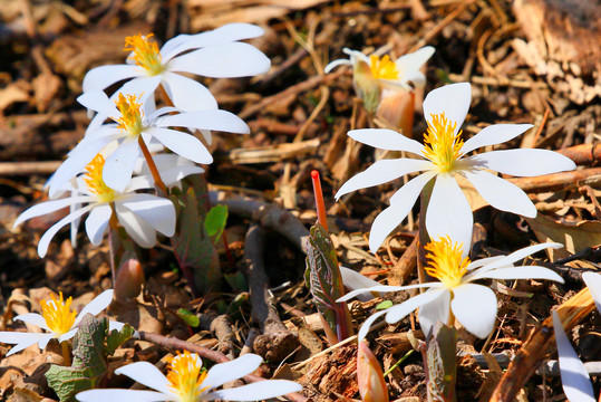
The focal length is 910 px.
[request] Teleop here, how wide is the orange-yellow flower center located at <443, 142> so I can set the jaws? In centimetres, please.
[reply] 0.8
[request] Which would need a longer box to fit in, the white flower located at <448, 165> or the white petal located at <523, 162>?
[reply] white flower
